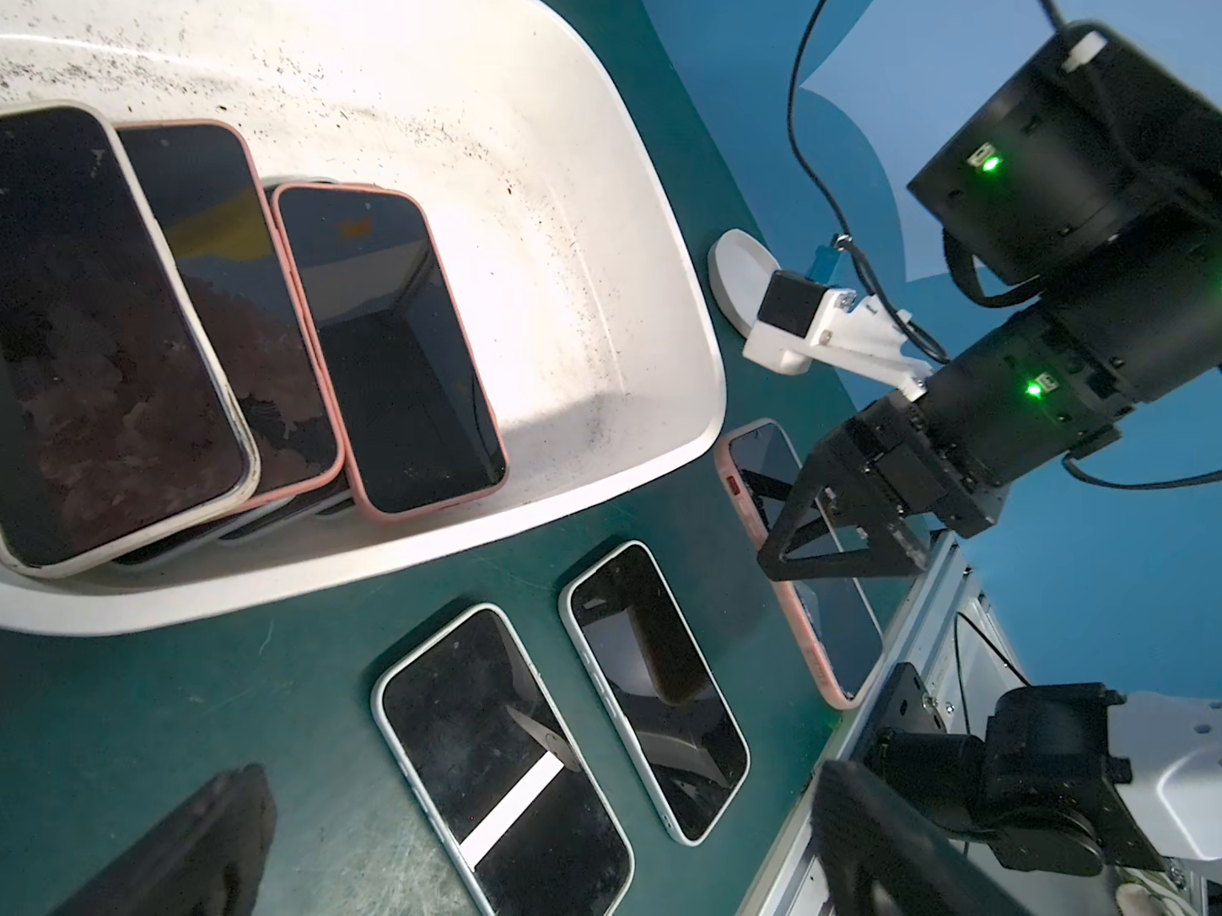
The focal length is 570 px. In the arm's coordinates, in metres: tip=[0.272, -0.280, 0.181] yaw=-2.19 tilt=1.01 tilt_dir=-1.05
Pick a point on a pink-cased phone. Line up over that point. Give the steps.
Pink-cased phone: at (373, 190)
Spot straight below the gripper: (309, 742)
Offset right in the image ≈ -0.016 m (measured in the arm's xy plane; from this camera angle, the point appears right of the landing spot)
Offset up in the image ≈ 0.224 m
Image right, in the arm's axes = (cos(yaw), sin(yaw)) = (cos(-2.19), sin(-2.19)) = (-0.580, -0.814)
Image up, in the arm's axes = (-sin(yaw), cos(yaw)) = (0.814, -0.580)
Move = offset right × image right + offset up × image up = -0.016 × (-0.580, -0.814) + 0.224 × (0.814, -0.580) = (0.192, -0.117) m
Target = tip + move = (0.272, -0.280) + (0.192, -0.117) = (0.464, -0.397) m
Distance to move = √(0.192² + (-0.117)²) = 0.225 m
Lined up before the move (within 0.02 m)? 0.225 ≥ 0.02, so no
